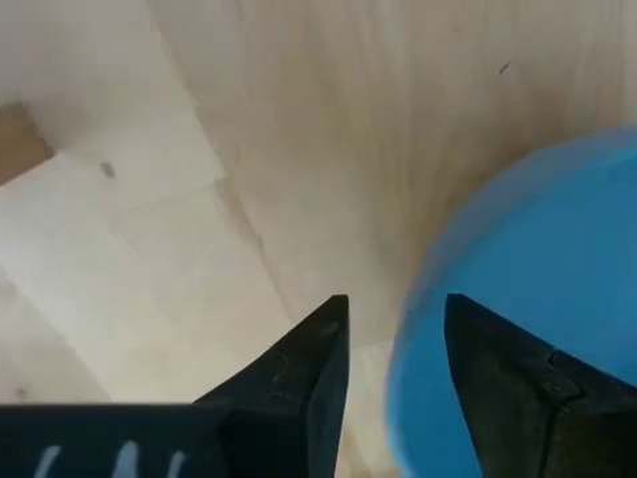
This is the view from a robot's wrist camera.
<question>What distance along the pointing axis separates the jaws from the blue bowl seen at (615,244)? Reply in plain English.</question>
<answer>0.046m.</answer>
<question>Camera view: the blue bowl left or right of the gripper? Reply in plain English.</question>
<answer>Right for the blue bowl.</answer>
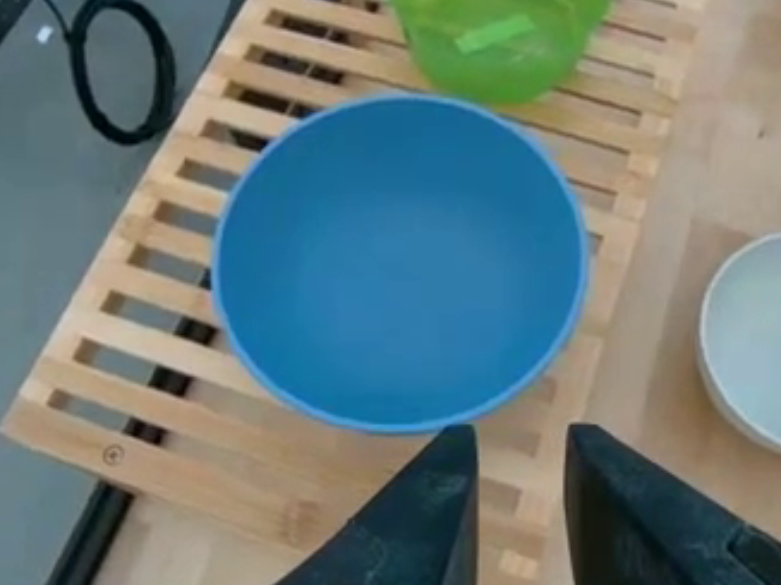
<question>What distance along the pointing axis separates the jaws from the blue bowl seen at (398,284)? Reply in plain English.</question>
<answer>0.242m.</answer>
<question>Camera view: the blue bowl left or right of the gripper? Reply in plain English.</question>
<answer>Left for the blue bowl.</answer>
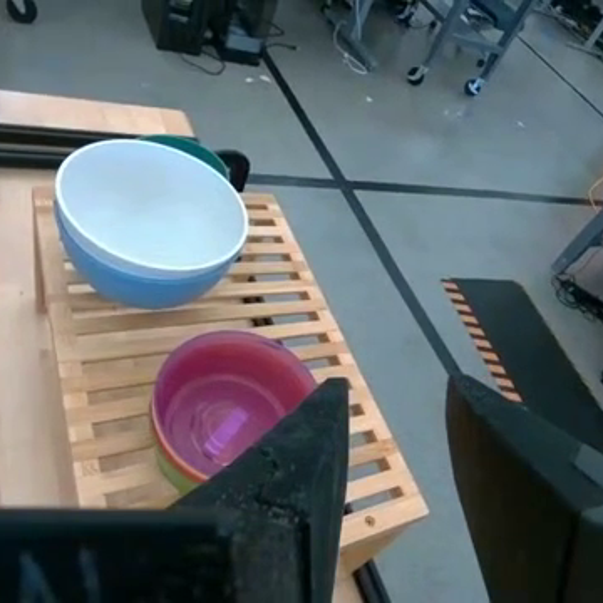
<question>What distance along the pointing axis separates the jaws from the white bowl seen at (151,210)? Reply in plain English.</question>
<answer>0.391m.</answer>
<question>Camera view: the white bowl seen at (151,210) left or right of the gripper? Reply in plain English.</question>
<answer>Left for the white bowl seen at (151,210).</answer>
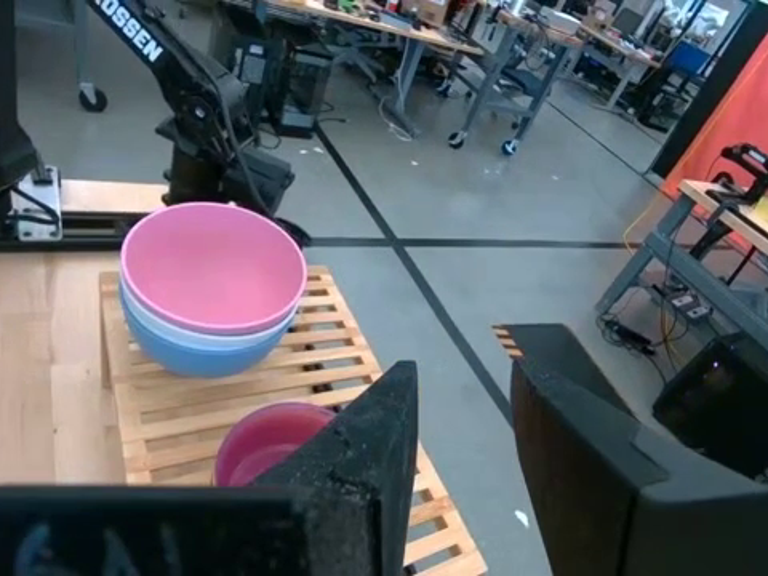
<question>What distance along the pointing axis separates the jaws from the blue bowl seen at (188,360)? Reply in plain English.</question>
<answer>0.272m.</answer>
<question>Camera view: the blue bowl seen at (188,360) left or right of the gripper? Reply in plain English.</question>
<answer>Left for the blue bowl seen at (188,360).</answer>
